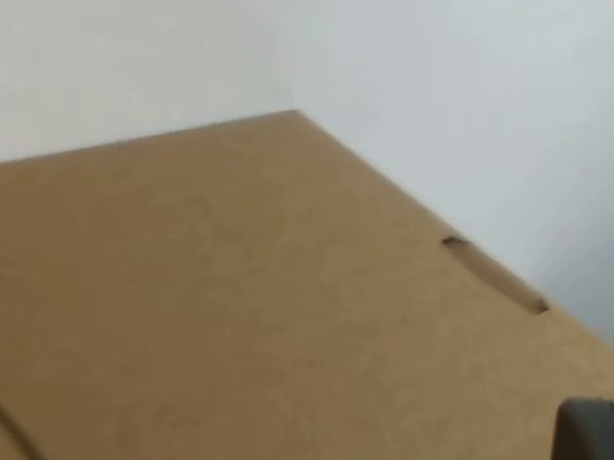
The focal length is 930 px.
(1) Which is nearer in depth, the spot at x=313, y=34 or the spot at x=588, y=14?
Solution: The spot at x=313, y=34
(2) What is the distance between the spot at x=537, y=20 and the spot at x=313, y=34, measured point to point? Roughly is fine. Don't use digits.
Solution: Twenty centimetres
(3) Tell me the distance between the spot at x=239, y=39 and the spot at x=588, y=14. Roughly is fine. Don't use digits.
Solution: Thirty centimetres
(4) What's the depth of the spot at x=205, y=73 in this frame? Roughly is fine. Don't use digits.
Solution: Forty-five centimetres
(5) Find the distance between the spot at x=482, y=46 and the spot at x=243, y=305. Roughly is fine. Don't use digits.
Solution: Thirty-one centimetres
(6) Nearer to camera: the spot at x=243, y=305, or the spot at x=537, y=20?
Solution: The spot at x=243, y=305
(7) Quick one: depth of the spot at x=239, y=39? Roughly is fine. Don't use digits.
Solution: Forty-six centimetres
